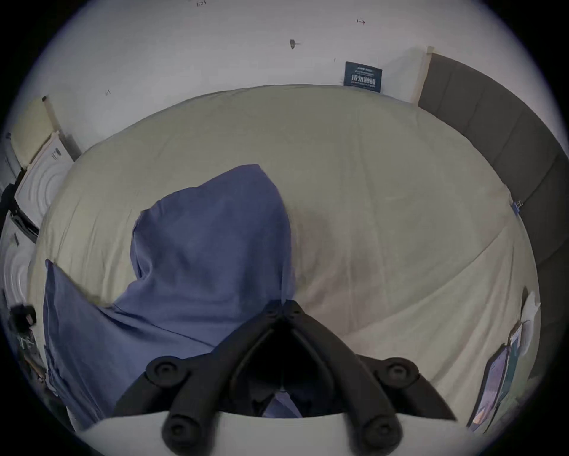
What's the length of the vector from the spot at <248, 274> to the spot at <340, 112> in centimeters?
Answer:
about 38.3 cm
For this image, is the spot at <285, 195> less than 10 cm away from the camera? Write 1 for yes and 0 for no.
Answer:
0
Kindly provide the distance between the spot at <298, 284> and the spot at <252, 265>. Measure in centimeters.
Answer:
about 4.4 cm
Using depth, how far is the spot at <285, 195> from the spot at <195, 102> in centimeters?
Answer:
about 61.7 cm
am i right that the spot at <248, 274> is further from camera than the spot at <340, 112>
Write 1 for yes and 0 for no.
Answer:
0
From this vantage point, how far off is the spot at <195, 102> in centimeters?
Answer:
about 45.7 cm
